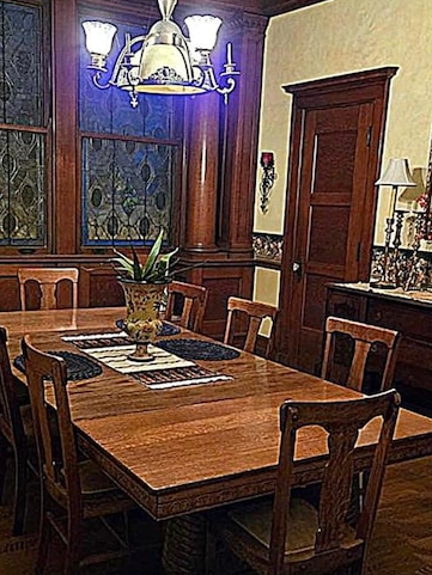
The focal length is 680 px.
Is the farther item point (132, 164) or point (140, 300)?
point (132, 164)

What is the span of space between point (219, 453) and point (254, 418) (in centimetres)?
35

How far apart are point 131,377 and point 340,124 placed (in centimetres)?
331

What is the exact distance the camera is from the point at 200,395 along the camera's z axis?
258cm

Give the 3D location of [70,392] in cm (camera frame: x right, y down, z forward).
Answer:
(-55, 39, 253)

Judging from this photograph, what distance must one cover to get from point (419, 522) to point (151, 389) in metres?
1.46

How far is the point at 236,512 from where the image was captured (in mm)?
2202

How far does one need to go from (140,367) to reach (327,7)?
12.3 ft

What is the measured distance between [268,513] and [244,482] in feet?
1.18

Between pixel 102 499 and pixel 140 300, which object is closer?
pixel 102 499

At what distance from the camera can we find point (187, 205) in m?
6.12

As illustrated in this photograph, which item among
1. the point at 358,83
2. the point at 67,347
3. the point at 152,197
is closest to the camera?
the point at 67,347

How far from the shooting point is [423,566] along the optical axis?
2.76 meters

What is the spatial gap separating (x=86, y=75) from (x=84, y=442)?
4.13 m

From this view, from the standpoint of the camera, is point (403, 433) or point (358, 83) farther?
point (358, 83)

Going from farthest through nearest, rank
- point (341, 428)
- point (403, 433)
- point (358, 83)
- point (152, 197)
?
point (152, 197) → point (358, 83) → point (403, 433) → point (341, 428)

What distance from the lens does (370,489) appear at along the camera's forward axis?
2024 mm

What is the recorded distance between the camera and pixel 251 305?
11.8 ft

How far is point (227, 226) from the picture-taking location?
6.21m

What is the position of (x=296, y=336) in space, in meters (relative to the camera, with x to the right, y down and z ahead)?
(0.68, 0.42, 5.82)

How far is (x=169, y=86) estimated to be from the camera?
3.20 m

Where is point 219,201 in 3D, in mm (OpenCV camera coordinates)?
(29, -779, 6268)

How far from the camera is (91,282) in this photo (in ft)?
18.9
